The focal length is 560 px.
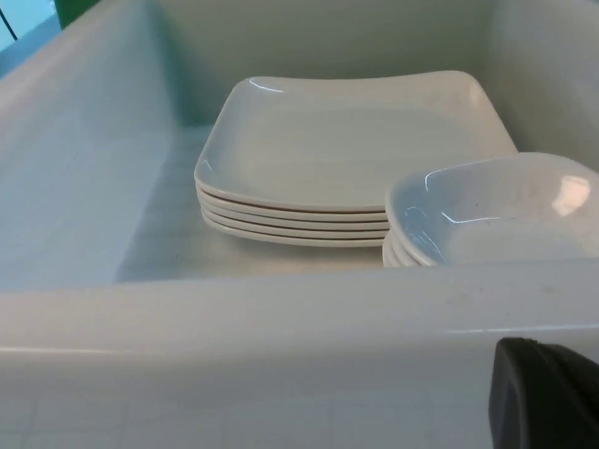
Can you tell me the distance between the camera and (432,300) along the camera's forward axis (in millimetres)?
143

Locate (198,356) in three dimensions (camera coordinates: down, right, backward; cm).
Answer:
(3.2, -2.4, -13.7)

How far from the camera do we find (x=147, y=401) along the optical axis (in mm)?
146

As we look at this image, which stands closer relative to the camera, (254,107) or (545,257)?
(545,257)

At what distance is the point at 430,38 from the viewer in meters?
0.569

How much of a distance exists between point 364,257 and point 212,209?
10.7 centimetres

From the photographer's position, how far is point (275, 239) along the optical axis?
375mm

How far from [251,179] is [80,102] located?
12.2 cm

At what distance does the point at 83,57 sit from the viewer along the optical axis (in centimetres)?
38.5

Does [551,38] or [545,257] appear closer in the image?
[545,257]

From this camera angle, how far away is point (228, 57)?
0.578 metres

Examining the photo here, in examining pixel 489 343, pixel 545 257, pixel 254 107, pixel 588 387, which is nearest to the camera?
pixel 588 387

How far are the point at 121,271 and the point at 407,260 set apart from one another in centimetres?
22.4

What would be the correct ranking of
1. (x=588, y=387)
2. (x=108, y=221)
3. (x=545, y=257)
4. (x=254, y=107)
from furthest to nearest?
(x=254, y=107) → (x=108, y=221) → (x=545, y=257) → (x=588, y=387)

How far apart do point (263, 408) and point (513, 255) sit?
17.9cm

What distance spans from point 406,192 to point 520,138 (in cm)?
26.1

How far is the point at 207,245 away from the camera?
1.365 feet

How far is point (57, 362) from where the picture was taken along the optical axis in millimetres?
139

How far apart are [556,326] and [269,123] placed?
391 mm

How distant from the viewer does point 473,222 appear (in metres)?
0.303

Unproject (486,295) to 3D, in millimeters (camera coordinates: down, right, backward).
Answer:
(18, 48, -143)

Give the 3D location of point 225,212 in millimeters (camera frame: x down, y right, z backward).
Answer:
(-8, -49, -376)

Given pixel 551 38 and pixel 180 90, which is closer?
pixel 551 38
